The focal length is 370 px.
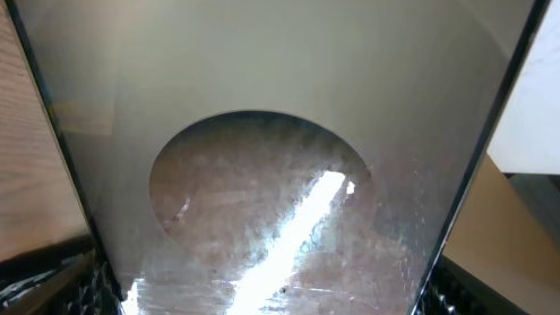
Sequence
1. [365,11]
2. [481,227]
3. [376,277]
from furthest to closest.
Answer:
1. [481,227]
2. [376,277]
3. [365,11]

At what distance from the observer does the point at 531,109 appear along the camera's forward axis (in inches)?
25.91

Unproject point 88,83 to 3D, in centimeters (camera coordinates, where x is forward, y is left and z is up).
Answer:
(6.8, 3.6, 1.4)

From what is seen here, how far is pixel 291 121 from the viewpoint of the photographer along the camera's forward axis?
7.1cm

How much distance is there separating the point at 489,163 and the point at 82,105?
1.050m

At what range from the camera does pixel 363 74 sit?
6.5 cm

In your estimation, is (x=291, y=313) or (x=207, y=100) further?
(x=291, y=313)

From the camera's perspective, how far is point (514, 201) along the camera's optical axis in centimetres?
93.2

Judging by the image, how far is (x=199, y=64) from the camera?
0.217 ft

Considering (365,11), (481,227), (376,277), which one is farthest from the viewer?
(481,227)

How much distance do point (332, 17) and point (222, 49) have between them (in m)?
0.020

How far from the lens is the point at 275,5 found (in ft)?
0.195

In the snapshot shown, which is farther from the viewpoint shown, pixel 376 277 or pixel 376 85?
pixel 376 277

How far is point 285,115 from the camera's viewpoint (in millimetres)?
70

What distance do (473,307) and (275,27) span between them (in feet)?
0.200

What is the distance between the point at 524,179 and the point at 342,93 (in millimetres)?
1057

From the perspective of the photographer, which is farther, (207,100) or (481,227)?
(481,227)

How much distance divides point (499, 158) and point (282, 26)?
102.3cm

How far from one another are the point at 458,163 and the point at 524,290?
106.8cm

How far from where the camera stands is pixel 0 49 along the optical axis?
144 mm

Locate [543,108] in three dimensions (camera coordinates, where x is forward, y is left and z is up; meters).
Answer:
(0.622, -0.449, 0.084)

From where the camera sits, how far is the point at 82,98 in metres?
0.070

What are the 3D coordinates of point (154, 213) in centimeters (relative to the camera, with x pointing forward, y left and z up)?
(8.2, 2.8, -1.2)
